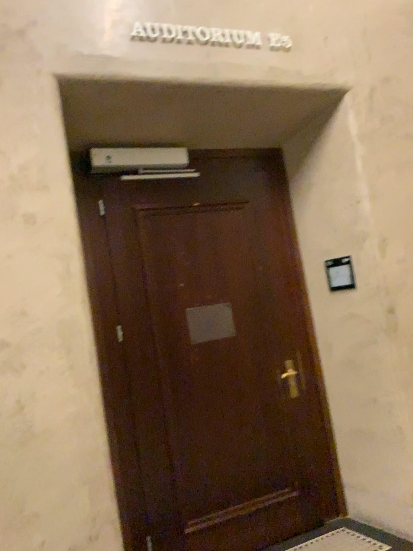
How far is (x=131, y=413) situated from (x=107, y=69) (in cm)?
184

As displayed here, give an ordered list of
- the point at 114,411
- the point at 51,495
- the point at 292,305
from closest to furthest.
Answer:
1. the point at 51,495
2. the point at 114,411
3. the point at 292,305

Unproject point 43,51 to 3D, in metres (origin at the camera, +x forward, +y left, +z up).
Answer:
(2.11, 0.75, 1.01)

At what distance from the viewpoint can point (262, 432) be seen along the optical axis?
9.65 ft

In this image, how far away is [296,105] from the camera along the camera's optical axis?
2.78 meters

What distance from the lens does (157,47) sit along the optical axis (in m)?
2.32

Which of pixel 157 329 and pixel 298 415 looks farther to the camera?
pixel 298 415

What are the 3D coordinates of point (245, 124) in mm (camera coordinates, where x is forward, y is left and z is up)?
(2857, -234, 922)

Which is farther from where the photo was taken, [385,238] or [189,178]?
[189,178]

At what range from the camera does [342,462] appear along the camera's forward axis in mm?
3064

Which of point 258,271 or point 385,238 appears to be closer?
point 385,238

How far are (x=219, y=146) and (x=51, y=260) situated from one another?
148 cm

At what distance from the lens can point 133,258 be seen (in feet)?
9.06

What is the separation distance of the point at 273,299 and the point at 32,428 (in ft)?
5.60

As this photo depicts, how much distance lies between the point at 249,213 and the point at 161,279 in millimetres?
766

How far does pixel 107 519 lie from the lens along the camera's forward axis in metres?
1.99

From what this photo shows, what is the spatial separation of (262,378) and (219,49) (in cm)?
196

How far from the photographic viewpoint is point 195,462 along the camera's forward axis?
9.05 feet

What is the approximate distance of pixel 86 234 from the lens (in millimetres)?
2693

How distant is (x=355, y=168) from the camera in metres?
2.76

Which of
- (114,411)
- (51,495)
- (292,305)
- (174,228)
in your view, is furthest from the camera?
(292,305)

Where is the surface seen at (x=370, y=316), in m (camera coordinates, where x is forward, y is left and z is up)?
(2.80, -0.99, -0.26)

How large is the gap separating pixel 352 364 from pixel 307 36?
1.99 m
